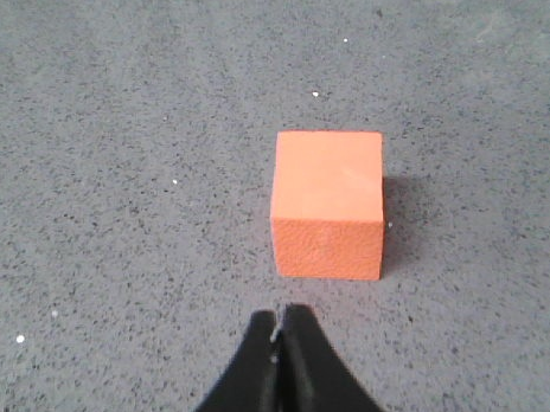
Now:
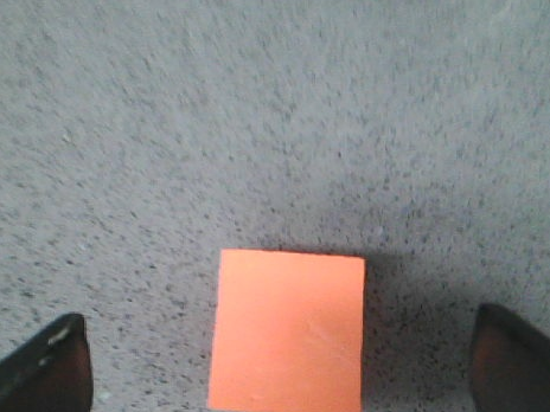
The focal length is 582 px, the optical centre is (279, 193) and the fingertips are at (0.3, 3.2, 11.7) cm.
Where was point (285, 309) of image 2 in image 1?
[324, 161]
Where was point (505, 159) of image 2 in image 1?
[498, 115]
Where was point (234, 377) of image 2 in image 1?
[289, 200]
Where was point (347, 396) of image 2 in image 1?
[373, 208]
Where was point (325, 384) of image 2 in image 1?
[355, 202]
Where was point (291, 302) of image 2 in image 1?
[328, 157]
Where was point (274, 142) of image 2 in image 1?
[316, 114]
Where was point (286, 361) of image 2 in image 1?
[326, 190]
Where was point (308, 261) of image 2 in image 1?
[341, 135]
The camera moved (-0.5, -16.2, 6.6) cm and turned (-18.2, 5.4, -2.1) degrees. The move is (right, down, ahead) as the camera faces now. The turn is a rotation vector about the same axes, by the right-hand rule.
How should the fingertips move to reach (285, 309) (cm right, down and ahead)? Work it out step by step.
Same point in image 1: (324, 161)
Lens distortion: small
Without the rotation = (324, 161) rotated by (18.2, -5.4, 2.1) degrees = (275, -33)
Shift in y = -33 - 309 = -342 px
Pixels from centre = -33 - 193 = -226 px
Depth = (focal length * move down - pixels from centre * move ahead) / shift = (582 * (-16.2) - (-226) * 6.6) / (-342) = (-9428.4 - (-1491.6)) / (-342) = -7936.8 / (-342) = 23.2 cm
Right of the camera = (x - centre x) * depth / focal length = (285 - 279) * 23.2 / 582 = 0.2 cm
Down from the camera = (y - centre y) * depth / focal length = (309 - 193) * 23.2 / 582 = 4.6 cm
Offset = (right, down, depth) - fingertips = (0.2, 4.6, 23.2) - (0.3, 3.2, 11.7) = (-0.1, 1.4, 11.5) cm
Between the fingers? no
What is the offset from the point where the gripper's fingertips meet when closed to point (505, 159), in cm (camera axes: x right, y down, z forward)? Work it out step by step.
Same point in image 1: (498, 115)
Lens distortion: small
Without the rotation = (498, 115) rotated by (18.2, -5.4, 2.1) degrees = (461, -75)
Shift in y = -75 - 159 = -234 px
Pixels from centre = -75 - 193 = -268 px
Depth = (focal length * move down - pixels from centre * move ahead) / shift = (582 * (-16.2) - (-268) * 6.6) / (-234) = (-9428.4 - (-1768.8)) / (-234) = -7659.6 / (-234) = 32.7 cm
Right of the camera = (x - centre x) * depth / focal length = (505 - 279) * 32.7 / 582 = 12.7 cm
Down from the camera = (y - centre y) * depth / focal length = (159 - 193) * 32.7 / 582 = -1.9 cm
Offset = (right, down, depth) - fingertips = (12.7, -1.9, 32.7) - (0.3, 3.2, 11.7) = (12.4, -5.1, 21.0) cm
Between the fingers? no
